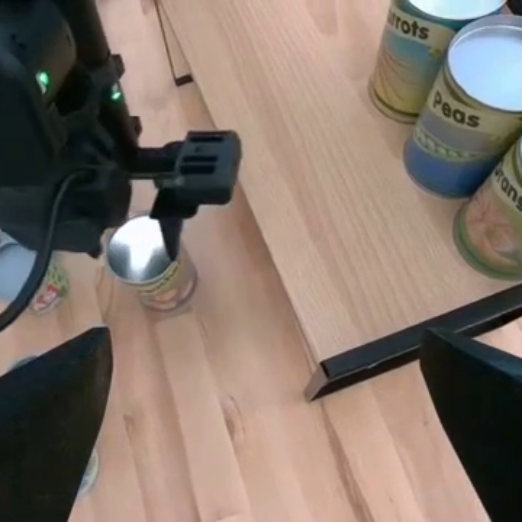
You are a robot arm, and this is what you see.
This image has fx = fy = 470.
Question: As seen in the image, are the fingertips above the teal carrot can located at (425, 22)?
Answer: no

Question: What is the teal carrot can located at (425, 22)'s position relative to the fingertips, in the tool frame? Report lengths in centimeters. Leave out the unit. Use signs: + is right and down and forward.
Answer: +10.8, -9.3, +22.1

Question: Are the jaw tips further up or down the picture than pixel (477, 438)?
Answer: up

